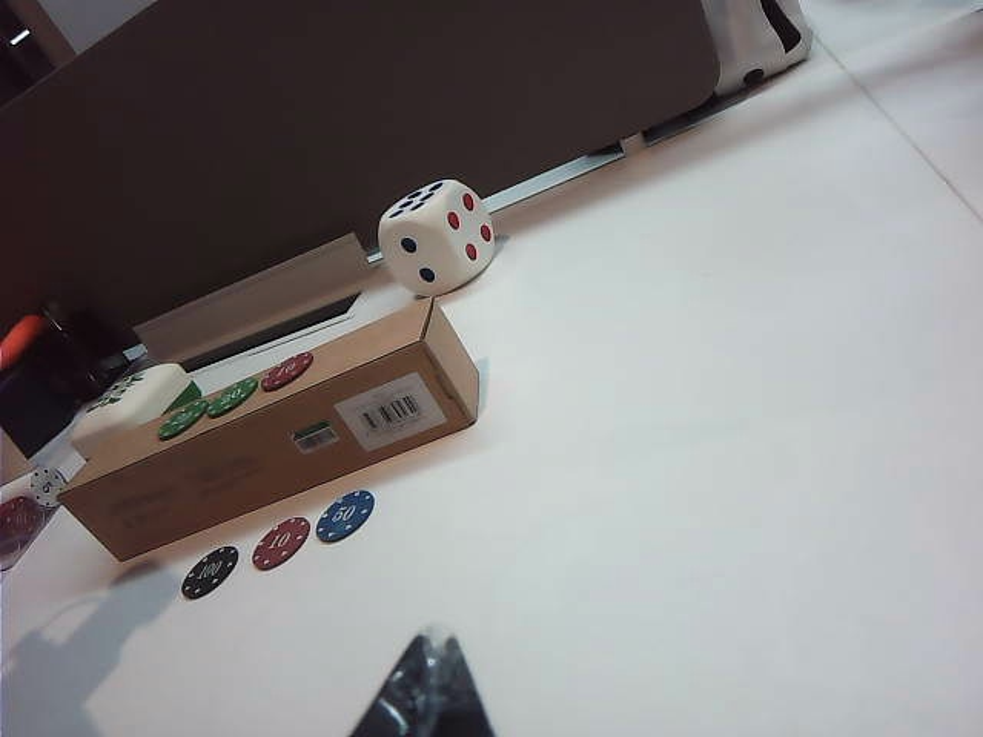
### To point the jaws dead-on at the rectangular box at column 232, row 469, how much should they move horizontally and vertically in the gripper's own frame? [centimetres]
left by 17.3 cm, then down by 21.7 cm

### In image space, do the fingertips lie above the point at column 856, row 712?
yes

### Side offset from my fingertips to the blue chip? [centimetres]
left by 8.8 cm

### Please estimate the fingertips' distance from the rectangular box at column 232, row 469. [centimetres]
40.3 cm

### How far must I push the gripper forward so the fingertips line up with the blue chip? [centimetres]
24.4 cm

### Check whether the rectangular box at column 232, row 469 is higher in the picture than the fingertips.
yes

